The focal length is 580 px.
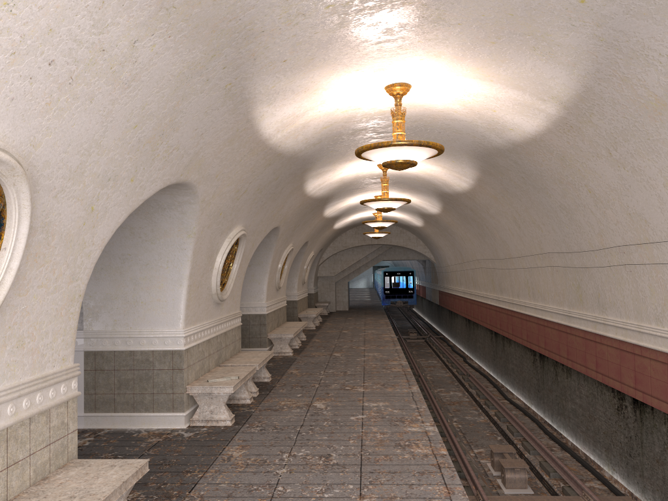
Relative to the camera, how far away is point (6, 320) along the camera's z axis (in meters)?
3.65

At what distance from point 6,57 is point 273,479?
4.15 meters

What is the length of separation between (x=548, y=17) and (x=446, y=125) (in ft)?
11.9

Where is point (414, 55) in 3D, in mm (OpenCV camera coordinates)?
(782, -1897, 5617)

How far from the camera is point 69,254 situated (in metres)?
4.25

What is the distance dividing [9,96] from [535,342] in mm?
10405

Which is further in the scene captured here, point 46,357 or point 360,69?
point 360,69

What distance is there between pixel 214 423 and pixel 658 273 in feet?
18.1

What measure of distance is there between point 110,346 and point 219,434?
71.3 inches

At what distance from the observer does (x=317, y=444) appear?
645 centimetres

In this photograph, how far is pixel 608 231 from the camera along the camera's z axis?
720 centimetres

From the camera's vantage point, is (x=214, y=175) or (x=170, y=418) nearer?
(x=214, y=175)

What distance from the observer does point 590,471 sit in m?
8.23

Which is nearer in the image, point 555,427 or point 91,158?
point 91,158

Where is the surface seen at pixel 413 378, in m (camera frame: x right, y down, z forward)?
(1.41, 2.27, 10.23)

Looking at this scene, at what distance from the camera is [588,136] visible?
604cm

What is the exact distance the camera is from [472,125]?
771 cm

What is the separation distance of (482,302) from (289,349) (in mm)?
6122

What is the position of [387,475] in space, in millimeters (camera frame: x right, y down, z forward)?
(505, 2114, 5425)

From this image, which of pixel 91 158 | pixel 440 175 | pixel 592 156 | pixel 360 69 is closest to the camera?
pixel 91 158

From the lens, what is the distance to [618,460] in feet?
25.9

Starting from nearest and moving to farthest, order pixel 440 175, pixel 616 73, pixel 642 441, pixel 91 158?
1. pixel 91 158
2. pixel 616 73
3. pixel 642 441
4. pixel 440 175

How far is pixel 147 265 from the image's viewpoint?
7.22 m
